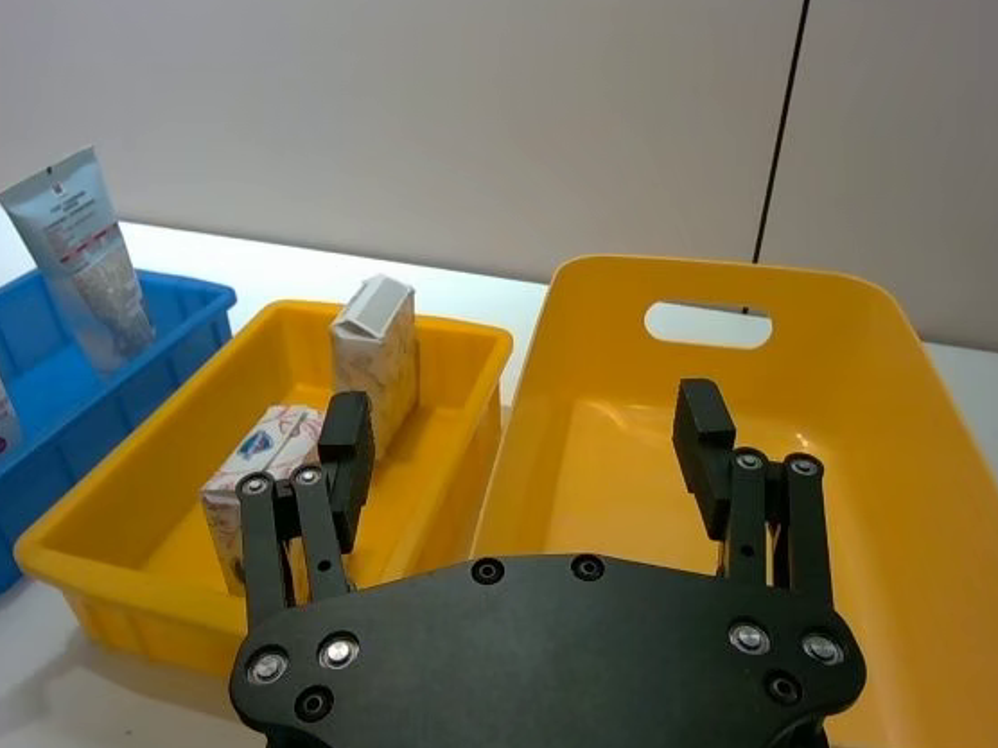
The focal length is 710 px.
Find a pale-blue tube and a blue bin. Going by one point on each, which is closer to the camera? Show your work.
Pale-blue tube: at (83, 250), depth ≈ 45.1 cm
Blue bin: at (169, 311), depth ≈ 53.0 cm
Compare the depths: 45.1 < 53.0
Answer: pale-blue tube
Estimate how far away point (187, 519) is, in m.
0.419
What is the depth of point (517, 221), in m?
0.658
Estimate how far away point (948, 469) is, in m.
0.324
